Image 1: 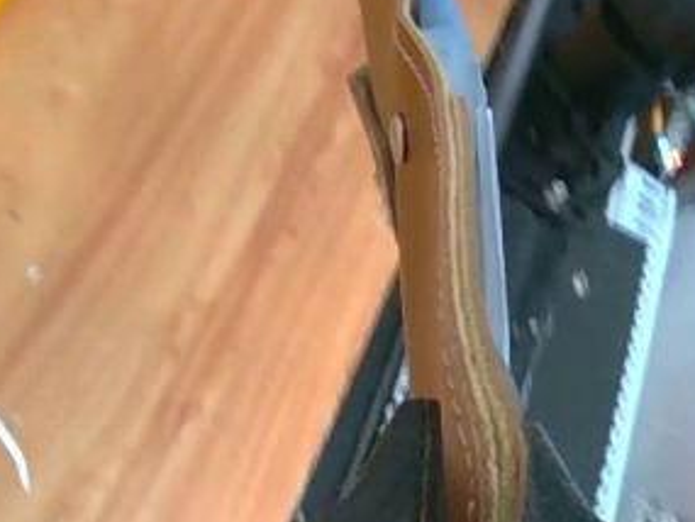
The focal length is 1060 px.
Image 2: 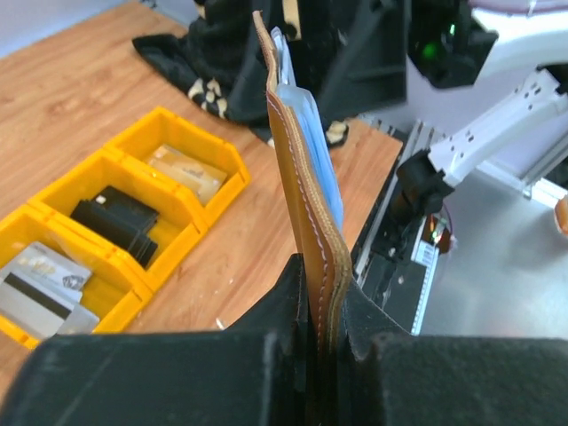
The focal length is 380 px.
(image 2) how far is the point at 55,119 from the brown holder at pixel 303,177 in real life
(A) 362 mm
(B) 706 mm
(B) 706 mm
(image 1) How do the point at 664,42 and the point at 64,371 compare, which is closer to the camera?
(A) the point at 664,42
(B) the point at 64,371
(B) the point at 64,371
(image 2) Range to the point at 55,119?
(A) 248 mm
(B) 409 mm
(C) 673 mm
(C) 673 mm
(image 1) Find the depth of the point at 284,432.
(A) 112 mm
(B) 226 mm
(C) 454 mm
(C) 454 mm
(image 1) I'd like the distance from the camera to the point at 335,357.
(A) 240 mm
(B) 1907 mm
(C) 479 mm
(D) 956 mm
(C) 479 mm
